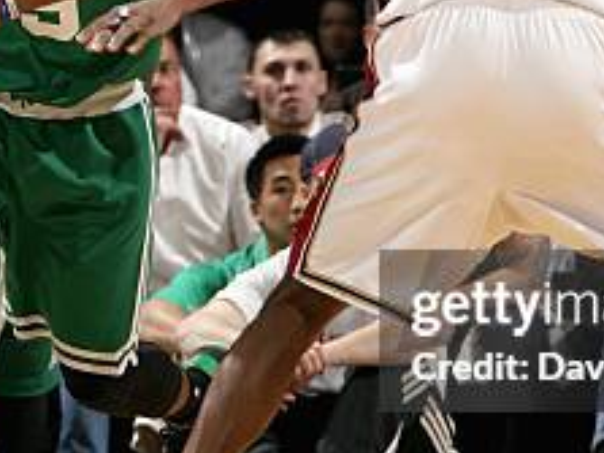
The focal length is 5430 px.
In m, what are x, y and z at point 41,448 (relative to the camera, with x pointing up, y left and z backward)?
(-0.62, 0.72, -15.12)

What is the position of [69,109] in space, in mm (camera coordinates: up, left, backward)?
(244, 488, -11367)

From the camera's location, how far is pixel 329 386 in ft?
52.4

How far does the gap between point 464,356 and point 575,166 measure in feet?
22.4

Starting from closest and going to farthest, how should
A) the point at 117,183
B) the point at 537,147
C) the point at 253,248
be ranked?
1. the point at 537,147
2. the point at 117,183
3. the point at 253,248

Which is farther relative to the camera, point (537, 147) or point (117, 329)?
point (117, 329)

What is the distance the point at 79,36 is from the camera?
1047 centimetres

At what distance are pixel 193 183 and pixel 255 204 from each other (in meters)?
1.45

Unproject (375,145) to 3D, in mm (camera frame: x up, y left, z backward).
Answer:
(144, -130, -9642)

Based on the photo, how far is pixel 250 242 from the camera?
17705mm

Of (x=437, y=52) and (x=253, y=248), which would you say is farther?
(x=253, y=248)

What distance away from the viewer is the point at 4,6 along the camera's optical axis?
9.65 meters

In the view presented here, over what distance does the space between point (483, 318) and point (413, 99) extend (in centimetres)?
629

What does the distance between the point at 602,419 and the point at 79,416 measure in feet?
6.88

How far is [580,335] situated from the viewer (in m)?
16.3

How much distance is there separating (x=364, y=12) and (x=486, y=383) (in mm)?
4813

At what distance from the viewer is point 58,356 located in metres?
11.7

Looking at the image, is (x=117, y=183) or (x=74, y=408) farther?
(x=74, y=408)

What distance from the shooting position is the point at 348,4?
2120cm

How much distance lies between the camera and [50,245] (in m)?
11.4

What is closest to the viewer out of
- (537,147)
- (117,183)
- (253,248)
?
(537,147)

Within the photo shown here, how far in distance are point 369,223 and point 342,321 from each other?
6.36 meters

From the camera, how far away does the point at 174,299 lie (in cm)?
1602
